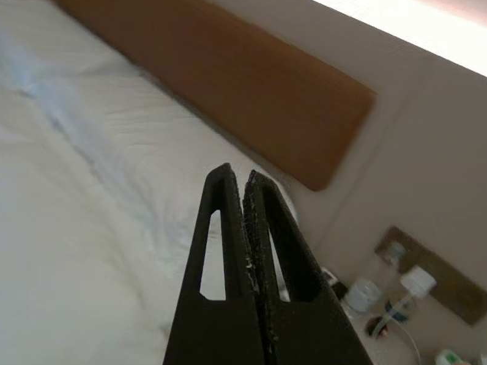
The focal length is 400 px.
How wide must the gripper open to fit around the bottle seen at (374, 282)?
A. 4.5 cm
B. 2.8 cm
C. 7.2 cm
C. 7.2 cm
Roughly how long would you say the bottle seen at (374, 282) is?
A. 42.6 cm
B. 21.1 cm
B. 21.1 cm
Can you measure the brown headboard seen at (284, 101) to the bottle seen at (374, 282)?
A. 94.4 cm
B. 53.8 cm
B. 53.8 cm
